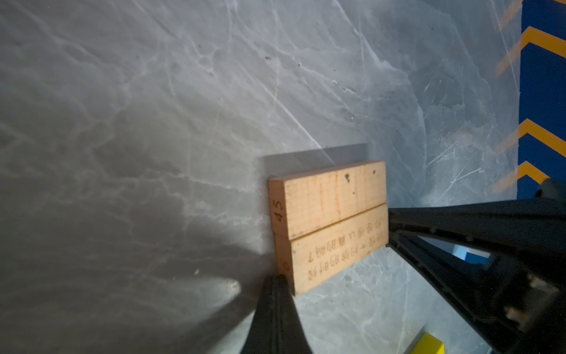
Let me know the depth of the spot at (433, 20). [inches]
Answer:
The picture puts the spot at (433, 20) at a depth of 6.9 in.
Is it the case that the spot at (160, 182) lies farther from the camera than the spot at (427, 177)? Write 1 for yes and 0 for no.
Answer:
0
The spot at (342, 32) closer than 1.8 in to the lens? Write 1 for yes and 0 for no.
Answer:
0
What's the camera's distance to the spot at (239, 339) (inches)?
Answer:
In this image, the depth of the spot at (239, 339) is roughly 3.6 in.
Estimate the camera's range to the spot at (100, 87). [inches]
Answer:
The spot at (100, 87) has a depth from the camera of 2.5 in.
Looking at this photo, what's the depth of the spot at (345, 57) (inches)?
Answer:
The distance between the lens and the spot at (345, 57) is 4.7 in.
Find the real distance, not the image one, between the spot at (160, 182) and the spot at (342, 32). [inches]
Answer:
A straight line from the spot at (160, 182) to the spot at (342, 32) would be 4.9 in long.
